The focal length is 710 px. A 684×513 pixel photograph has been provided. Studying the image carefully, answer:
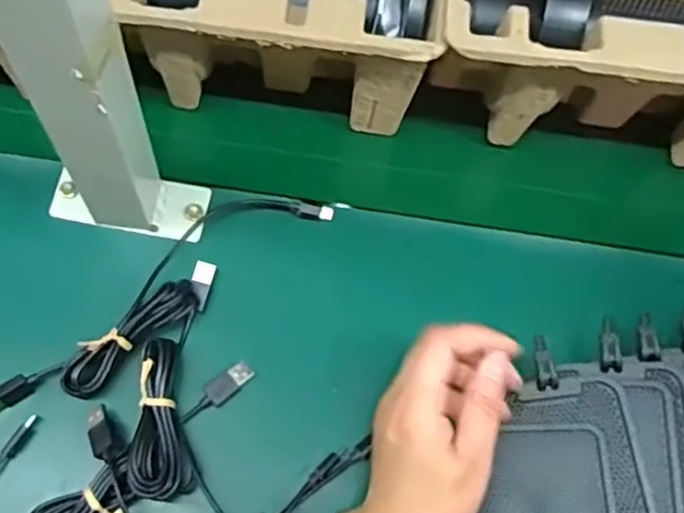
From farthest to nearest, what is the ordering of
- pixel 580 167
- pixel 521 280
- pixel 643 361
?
pixel 580 167 > pixel 521 280 > pixel 643 361

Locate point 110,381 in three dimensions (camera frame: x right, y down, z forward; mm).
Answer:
(-137, 74, 404)

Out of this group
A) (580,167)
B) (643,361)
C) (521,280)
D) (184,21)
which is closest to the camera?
(184,21)

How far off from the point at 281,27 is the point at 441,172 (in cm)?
19.4

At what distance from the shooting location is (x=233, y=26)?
0.395 meters

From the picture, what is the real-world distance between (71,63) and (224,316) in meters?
0.198

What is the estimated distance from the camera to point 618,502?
396mm

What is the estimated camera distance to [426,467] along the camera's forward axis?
13.14 inches

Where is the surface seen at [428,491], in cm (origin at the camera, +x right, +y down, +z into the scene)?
(3.9, 10.9, 32.9)

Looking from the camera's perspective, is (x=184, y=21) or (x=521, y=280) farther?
(x=521, y=280)

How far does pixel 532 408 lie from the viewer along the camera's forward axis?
16.61 inches

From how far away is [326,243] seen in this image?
18.31 inches

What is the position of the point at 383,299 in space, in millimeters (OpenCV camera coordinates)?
(26, 29, 471)

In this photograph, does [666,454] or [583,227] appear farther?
[583,227]

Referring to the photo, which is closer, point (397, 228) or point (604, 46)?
point (604, 46)

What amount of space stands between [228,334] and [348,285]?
8.5 centimetres

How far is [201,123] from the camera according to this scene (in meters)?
0.512

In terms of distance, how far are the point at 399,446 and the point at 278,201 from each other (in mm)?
185

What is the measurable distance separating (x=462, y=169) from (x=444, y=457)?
0.866 feet

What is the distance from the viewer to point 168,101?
0.491 metres

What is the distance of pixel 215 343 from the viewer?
1.443 feet

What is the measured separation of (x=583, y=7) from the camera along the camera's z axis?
427mm

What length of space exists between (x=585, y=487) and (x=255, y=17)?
318mm
